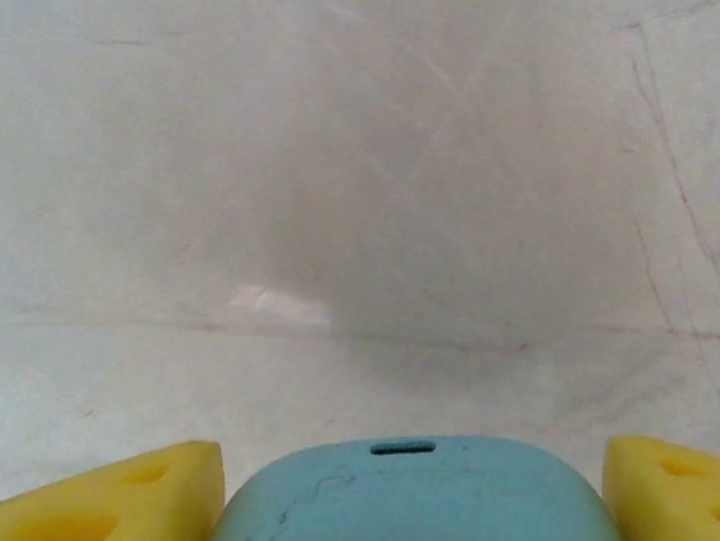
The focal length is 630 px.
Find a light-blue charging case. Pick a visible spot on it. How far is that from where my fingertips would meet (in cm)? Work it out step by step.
Where the fingertips would meet: pixel (411, 471), depth ≈ 9.3 cm
Light-blue charging case: pixel (461, 527), depth ≈ 6.6 cm
Forward = object depth − fingertip depth = 6.6 − 9.3 = -2.7 cm
Right of the fingertips ≈ 0.5 cm
Down from the fingertips ≈ -0.4 cm
Straight-line distance = √(forward² + right² + down²) = √((-2.7)² + 0.5² + (-0.4)²) = 2.8 cm
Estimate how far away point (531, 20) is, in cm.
9.6
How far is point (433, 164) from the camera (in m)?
0.106
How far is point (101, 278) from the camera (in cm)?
12.1
